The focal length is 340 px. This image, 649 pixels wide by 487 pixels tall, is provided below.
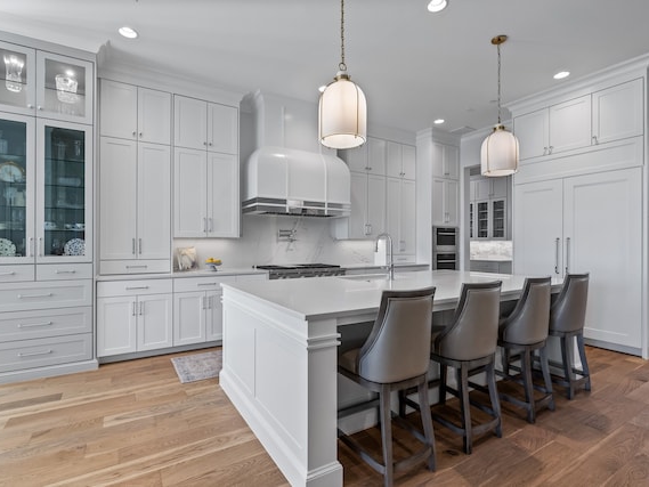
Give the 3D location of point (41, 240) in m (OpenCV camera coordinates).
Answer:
(-2.48, -0.03, 2.94)

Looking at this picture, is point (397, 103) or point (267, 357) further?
point (397, 103)

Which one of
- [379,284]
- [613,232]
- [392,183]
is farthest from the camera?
[392,183]

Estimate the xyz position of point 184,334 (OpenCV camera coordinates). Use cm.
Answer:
(-151, 98, 364)

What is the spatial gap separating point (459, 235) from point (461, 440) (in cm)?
450

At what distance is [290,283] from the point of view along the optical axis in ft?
8.48

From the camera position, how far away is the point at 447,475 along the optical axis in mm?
1762

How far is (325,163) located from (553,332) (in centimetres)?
311

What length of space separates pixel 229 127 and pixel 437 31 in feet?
8.03

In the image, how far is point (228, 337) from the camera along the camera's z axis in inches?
104

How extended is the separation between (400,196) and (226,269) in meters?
3.09

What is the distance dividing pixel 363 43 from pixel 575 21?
1737mm

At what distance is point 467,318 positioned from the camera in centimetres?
193

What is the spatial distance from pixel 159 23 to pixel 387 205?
3837 millimetres

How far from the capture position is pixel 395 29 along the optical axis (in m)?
2.98

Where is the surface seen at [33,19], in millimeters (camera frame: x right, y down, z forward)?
(-2409, -1850, 2774)

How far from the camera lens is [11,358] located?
2835 mm

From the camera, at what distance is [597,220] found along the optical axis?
154 inches

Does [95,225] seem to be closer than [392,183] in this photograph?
Yes

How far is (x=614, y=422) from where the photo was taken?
2317 mm

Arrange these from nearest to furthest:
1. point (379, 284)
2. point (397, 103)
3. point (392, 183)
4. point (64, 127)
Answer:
1. point (379, 284)
2. point (64, 127)
3. point (397, 103)
4. point (392, 183)

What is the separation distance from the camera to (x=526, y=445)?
2034 mm

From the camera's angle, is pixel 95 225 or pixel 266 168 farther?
pixel 266 168
